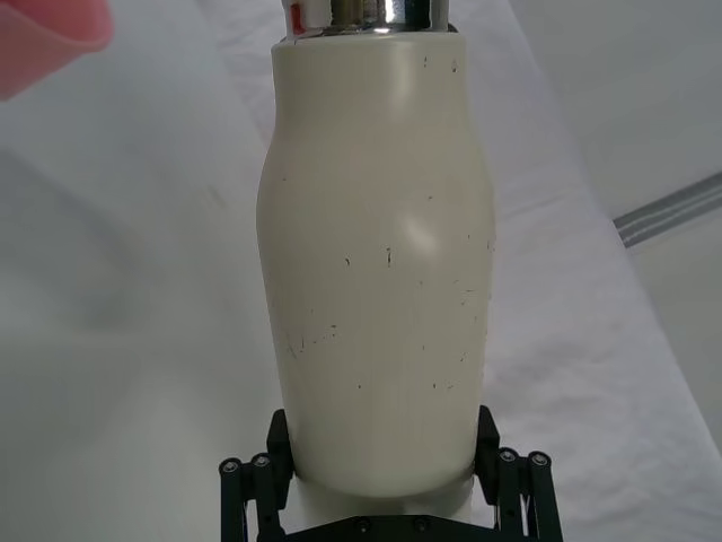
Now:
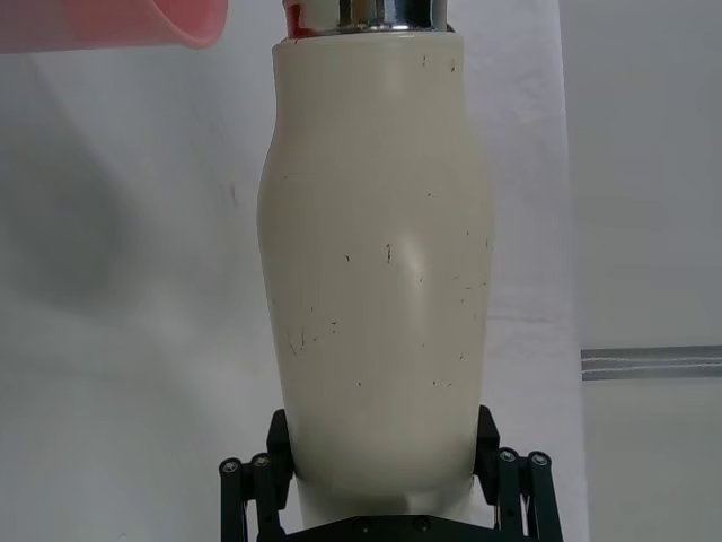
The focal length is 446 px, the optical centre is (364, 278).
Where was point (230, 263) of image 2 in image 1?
[240, 256]
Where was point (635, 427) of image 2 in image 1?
[701, 271]
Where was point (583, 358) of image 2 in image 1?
[620, 227]
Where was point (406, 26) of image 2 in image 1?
moved
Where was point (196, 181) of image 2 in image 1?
[178, 193]
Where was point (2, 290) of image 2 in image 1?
[43, 323]
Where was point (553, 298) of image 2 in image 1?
[561, 176]
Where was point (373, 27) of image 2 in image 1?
moved
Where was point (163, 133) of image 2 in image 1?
[129, 161]
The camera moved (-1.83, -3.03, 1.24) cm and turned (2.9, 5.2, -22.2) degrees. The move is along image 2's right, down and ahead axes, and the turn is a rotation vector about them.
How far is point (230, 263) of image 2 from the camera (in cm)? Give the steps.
Match in image 1: (240, 256)
Lens distortion: small
Corrected for the turn = (240, 256) rotated by (-2.9, -5.2, 22.2) degrees = (211, 224)
Shift in y = 224 - 263 = -39 px
Pixels from centre = 224 - 278 = -54 px
Depth = (focal length × move down - pixels from centre × move ahead) / shift = (446 × (-3.03) - (-54) × 1.24) / (-39) = (-1351.38 - (-66.96)) / (-39) = -1284.42 / (-39) = 32.9 cm
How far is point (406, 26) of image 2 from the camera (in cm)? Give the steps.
Match in image 1: it moved, so can't triangulate
Depth ≈ 9.4 cm
